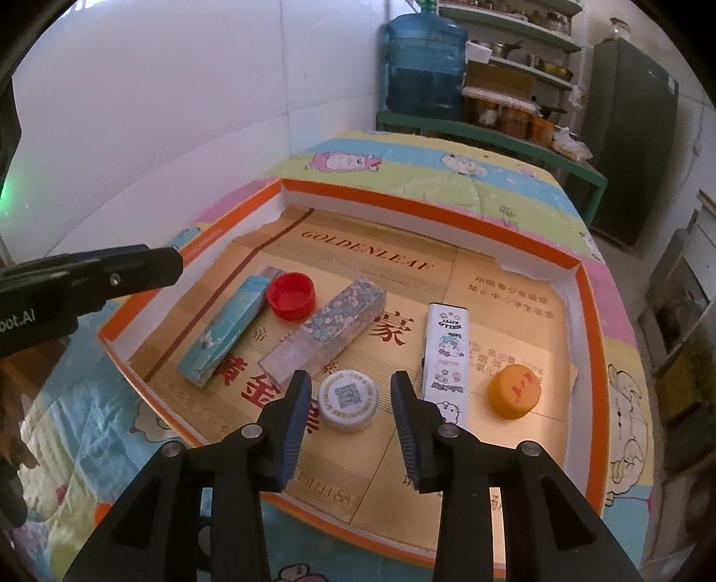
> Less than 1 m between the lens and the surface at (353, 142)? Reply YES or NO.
YES
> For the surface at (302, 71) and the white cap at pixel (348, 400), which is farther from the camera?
surface at (302, 71)
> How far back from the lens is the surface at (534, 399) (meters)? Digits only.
0.120
